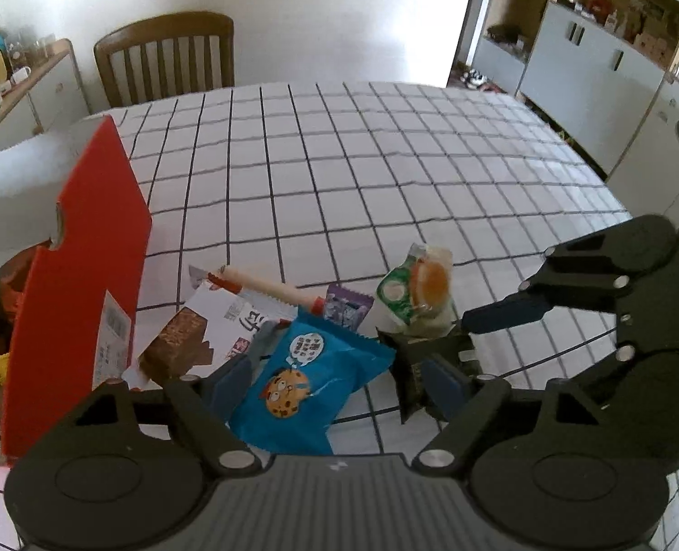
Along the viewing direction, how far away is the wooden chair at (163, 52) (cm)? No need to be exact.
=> about 73 cm
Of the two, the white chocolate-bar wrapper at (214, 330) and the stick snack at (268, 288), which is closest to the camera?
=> the white chocolate-bar wrapper
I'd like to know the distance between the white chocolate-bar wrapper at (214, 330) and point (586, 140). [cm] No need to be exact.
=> about 230 cm
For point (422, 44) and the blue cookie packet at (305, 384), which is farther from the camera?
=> point (422, 44)
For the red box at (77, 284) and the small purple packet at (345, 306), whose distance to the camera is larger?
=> the small purple packet
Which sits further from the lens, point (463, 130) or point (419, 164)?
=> point (463, 130)
